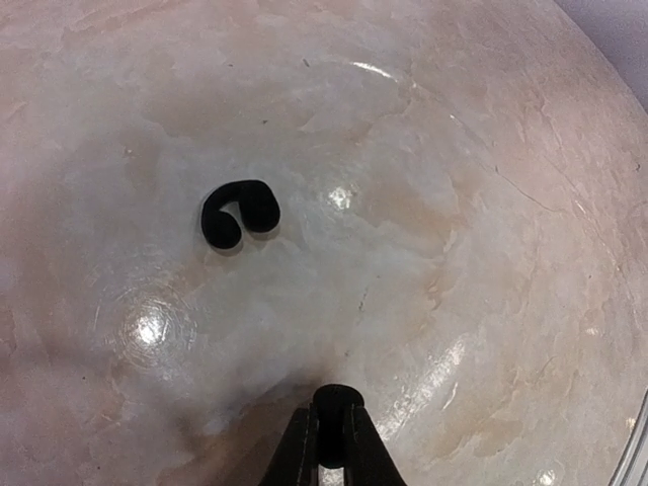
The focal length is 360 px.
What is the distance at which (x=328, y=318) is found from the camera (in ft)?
0.40

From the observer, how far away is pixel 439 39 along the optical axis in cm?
20.8

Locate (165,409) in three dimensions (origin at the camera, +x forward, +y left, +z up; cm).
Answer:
(9.5, 4.9, -5.1)

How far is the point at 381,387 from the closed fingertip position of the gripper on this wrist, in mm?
30

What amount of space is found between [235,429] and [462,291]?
0.10 meters

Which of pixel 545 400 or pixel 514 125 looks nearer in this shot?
pixel 545 400

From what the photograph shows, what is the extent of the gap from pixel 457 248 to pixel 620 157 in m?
0.27

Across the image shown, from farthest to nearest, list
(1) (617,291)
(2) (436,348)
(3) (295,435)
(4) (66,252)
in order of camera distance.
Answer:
1. (1) (617,291)
2. (2) (436,348)
3. (4) (66,252)
4. (3) (295,435)

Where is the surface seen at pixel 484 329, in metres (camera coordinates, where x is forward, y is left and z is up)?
(0.139, -0.068, -0.036)

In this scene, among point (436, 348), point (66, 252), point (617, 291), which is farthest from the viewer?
point (617, 291)

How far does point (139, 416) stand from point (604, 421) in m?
0.23

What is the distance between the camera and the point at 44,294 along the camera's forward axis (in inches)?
3.65

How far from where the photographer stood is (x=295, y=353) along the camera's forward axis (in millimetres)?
113

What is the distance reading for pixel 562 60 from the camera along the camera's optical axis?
0.947 feet

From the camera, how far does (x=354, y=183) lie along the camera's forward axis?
0.14 metres

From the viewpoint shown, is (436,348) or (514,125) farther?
(514,125)

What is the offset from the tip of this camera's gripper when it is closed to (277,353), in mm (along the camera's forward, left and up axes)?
(17, 17, 15)

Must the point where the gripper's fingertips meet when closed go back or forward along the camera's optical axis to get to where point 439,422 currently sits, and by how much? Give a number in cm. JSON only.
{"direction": "forward", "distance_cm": 2.5}

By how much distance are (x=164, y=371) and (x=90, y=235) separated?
0.172ft

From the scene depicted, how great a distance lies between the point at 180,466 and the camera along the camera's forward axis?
89mm

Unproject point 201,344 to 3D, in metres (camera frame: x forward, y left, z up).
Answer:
(0.105, 0.039, -0.032)

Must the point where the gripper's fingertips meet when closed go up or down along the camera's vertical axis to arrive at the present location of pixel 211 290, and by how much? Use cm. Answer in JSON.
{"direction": "up", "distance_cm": 3.6}

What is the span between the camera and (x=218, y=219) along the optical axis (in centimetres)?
11.1

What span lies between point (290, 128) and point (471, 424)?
14.2cm

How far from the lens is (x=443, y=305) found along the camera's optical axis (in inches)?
5.38

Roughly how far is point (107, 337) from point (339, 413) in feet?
0.24

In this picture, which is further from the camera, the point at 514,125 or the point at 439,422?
the point at 514,125
